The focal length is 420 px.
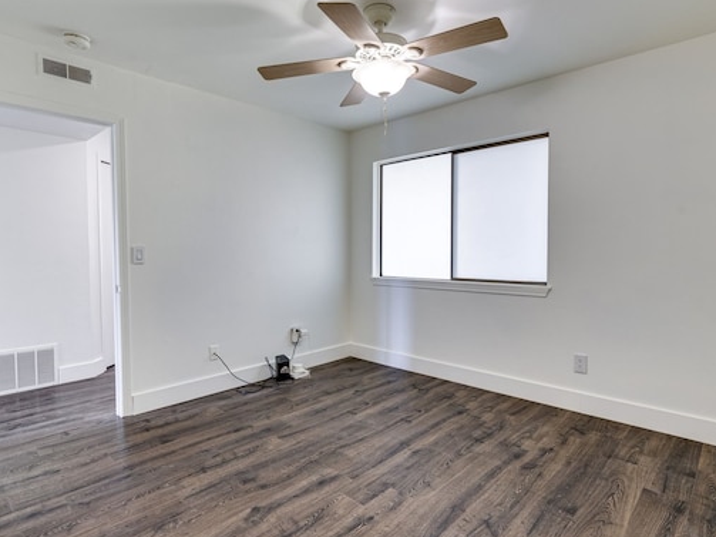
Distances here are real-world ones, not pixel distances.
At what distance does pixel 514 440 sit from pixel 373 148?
2.93 meters

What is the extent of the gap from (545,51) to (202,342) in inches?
126

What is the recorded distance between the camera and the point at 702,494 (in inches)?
73.7

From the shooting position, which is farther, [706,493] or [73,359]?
[73,359]

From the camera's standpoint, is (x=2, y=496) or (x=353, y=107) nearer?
(x=2, y=496)

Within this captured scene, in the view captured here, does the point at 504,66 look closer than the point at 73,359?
Yes

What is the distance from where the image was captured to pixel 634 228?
2.58 m

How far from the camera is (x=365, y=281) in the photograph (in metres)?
4.36

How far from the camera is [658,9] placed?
2039 mm

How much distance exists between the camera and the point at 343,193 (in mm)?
4409

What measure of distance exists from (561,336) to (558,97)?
5.62ft

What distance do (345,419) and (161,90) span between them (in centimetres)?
269

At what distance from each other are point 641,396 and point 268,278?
3.00 metres

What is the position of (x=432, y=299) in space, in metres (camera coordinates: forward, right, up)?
(3.77, 0.68, -0.29)

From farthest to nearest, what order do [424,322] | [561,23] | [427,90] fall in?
[424,322]
[427,90]
[561,23]

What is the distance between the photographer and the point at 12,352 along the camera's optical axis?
3.72 meters

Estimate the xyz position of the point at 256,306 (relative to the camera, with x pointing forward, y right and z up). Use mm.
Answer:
(3739, -878, -340)

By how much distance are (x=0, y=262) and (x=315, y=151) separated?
2.83 meters

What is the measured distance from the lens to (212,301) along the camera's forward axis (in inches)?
136

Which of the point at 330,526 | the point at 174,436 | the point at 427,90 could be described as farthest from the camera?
the point at 427,90

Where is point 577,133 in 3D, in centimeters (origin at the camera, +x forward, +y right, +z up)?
(281, 153, 94)

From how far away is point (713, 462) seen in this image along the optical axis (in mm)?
2141

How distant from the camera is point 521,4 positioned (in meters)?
2.06
